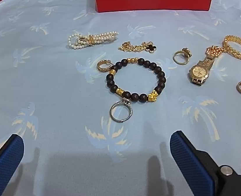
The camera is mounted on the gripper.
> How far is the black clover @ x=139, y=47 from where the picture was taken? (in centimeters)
It's about 23.3 cm away.
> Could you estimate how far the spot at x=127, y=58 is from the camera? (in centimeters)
It's 21.8 cm away.
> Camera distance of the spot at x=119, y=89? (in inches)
7.0 in or so.
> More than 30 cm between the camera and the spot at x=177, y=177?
no
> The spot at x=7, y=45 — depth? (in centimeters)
25.0 cm, roughly.
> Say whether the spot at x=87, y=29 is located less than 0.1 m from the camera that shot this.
no
